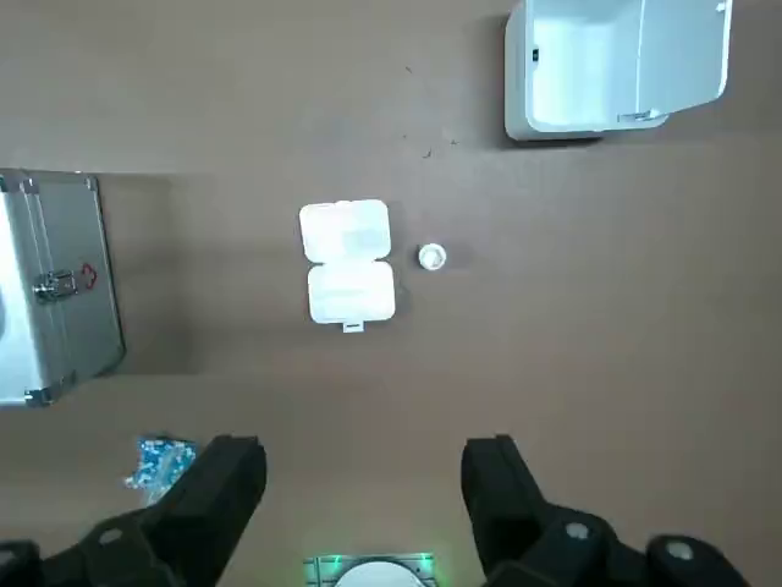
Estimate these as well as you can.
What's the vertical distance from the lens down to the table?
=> about 0.618 m
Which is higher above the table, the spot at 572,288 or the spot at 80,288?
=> the spot at 80,288
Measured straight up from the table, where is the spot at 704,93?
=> about 0.189 m
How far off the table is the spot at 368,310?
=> about 0.019 m
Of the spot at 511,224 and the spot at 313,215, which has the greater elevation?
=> the spot at 313,215
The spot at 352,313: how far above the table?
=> about 0.021 m
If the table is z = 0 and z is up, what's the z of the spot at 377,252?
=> about 0.015 m
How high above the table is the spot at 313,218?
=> about 0.020 m
